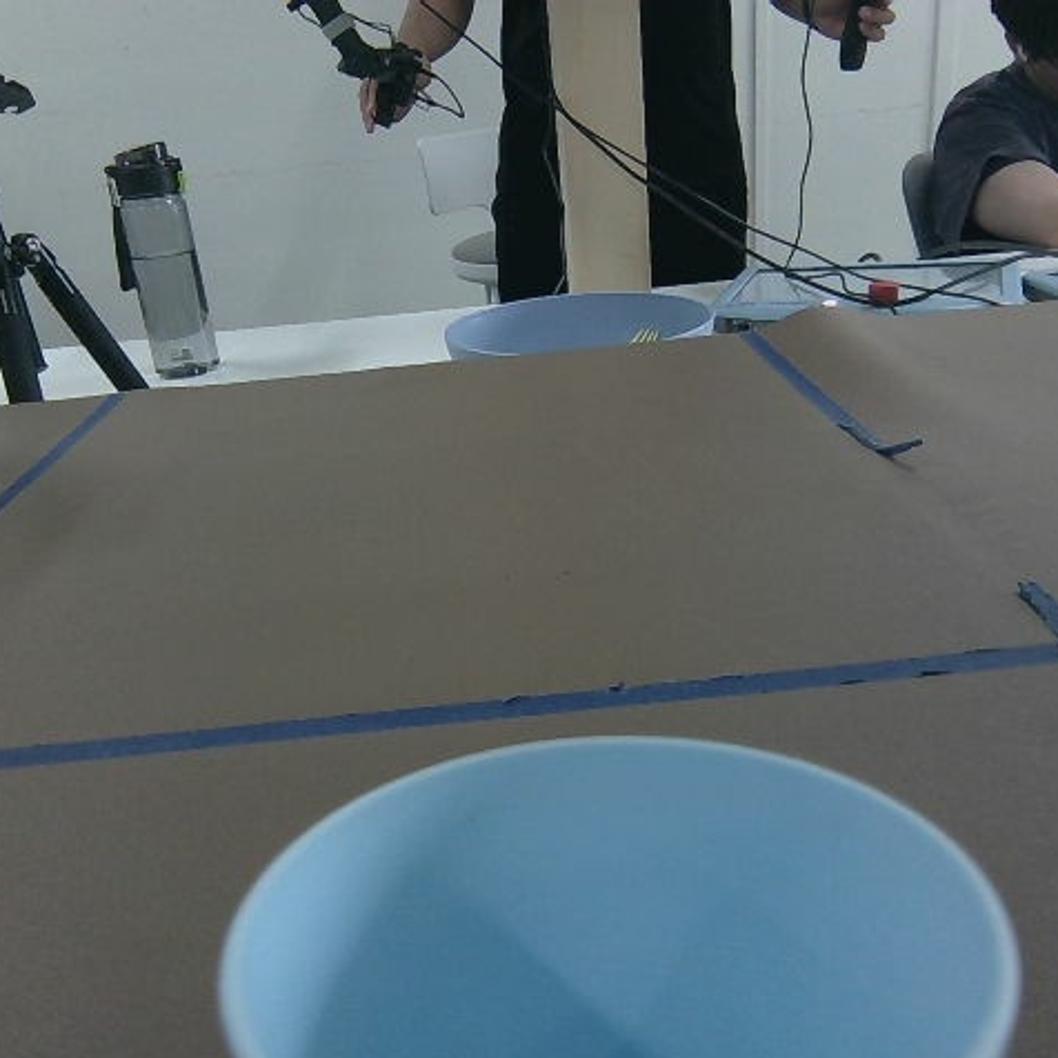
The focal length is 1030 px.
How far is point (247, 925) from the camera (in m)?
0.139
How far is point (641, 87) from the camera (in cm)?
113.3
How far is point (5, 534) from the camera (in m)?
0.458
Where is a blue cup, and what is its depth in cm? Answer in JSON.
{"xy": [636, 901], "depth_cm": 17.2}
